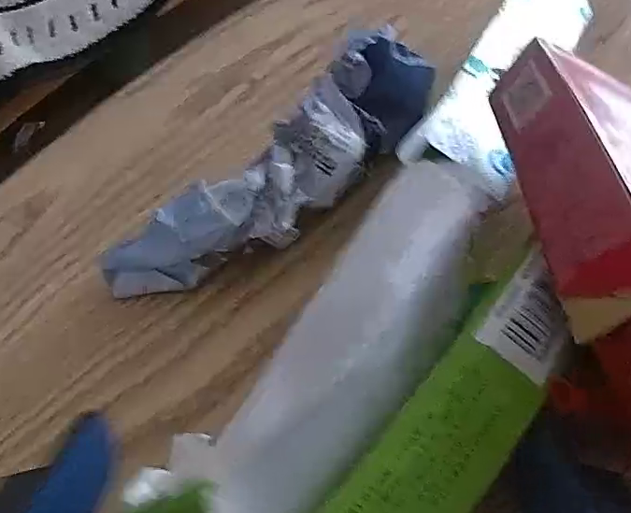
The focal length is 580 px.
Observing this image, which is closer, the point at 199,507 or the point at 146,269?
the point at 199,507

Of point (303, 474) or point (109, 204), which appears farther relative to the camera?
point (109, 204)

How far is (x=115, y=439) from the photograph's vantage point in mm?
156

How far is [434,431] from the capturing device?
10.1 cm

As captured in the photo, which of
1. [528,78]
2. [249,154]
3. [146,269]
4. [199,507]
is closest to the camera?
[199,507]

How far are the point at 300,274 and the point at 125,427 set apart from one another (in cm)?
7.0

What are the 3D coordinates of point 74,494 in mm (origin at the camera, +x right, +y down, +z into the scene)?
(-43, 43, 90)

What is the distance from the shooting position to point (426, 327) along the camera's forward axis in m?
0.12

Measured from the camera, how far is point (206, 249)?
0.559 ft

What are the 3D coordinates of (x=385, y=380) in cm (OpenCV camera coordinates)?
(1.4, 2.4, 10.9)

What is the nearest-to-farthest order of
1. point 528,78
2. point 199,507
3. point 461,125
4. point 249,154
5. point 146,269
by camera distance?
point 199,507 < point 528,78 < point 461,125 < point 146,269 < point 249,154

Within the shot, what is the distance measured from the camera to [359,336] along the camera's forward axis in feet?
0.36

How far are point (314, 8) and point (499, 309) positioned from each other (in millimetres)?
219

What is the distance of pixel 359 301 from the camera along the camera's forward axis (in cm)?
11.7

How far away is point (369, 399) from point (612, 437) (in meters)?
0.06

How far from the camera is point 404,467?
3.85 inches

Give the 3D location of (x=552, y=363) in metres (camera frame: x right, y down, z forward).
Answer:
(0.048, 0.022, 0.108)

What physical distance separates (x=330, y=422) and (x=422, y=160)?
0.264 feet

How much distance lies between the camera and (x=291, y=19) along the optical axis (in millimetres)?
277

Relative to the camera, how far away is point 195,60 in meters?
0.28

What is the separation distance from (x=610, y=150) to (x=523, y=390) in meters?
0.05

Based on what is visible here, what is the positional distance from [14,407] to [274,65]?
0.596ft

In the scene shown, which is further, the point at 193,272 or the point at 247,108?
the point at 247,108
